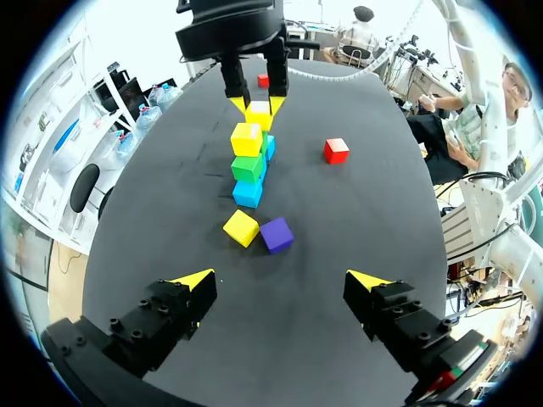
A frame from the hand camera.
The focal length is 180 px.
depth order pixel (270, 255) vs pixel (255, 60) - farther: pixel (255, 60)
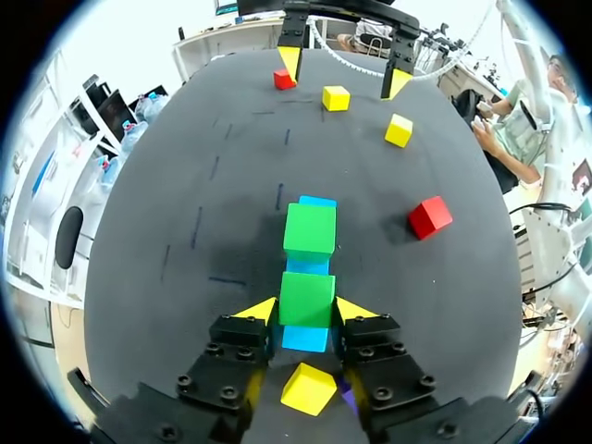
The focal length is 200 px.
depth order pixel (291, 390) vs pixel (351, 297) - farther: pixel (351, 297)
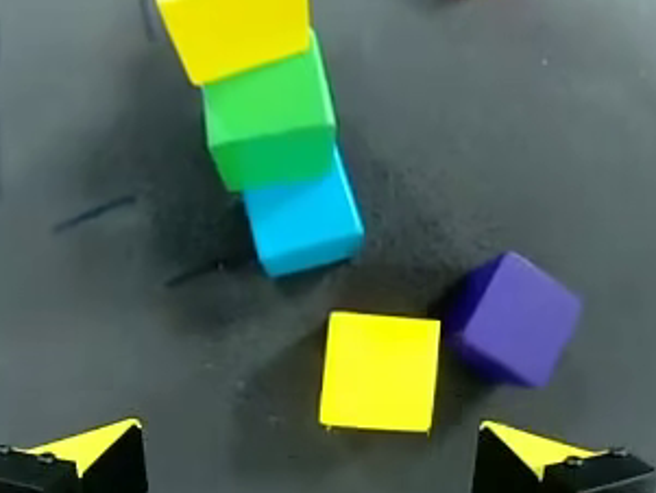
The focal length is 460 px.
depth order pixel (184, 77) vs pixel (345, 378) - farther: pixel (184, 77)
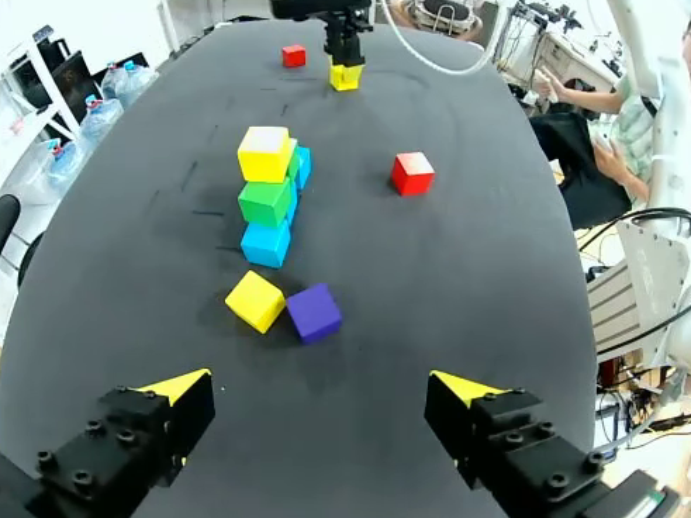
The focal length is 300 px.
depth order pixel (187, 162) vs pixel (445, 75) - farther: pixel (445, 75)
